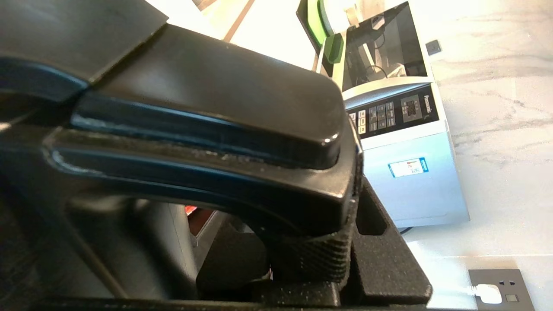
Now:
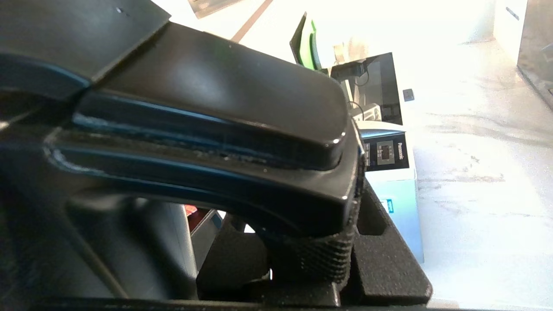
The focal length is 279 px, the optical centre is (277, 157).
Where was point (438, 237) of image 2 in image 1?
[483, 192]
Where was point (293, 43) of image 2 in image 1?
[300, 12]
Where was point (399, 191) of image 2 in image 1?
[431, 147]
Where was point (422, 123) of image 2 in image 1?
[453, 74]
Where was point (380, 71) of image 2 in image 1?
[397, 24]
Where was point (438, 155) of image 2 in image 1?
[474, 106]
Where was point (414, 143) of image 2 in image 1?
[446, 97]
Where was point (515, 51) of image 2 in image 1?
out of view
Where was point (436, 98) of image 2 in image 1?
[466, 45]
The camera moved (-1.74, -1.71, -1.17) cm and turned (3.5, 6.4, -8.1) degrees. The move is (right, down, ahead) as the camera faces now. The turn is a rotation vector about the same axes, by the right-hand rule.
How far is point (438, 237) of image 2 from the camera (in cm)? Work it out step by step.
Same point in image 1: (483, 192)
Lens distortion: small
With the camera's turn undone = (483, 192) rotated by (-3.5, -6.4, 8.1) degrees = (433, 231)
Parallax in y = 231 - 237 = -6 px, too small to triangulate
Depth: about 72.6 cm
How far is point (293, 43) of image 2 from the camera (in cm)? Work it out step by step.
Same point in image 1: (300, 12)
Lens distortion: small
With the camera's turn undone = (300, 12) rotated by (-3.5, -6.4, 8.1) degrees = (287, 36)
Parallax in y = 36 - 43 = -7 px, too small to triangulate
Depth: about 80.3 cm
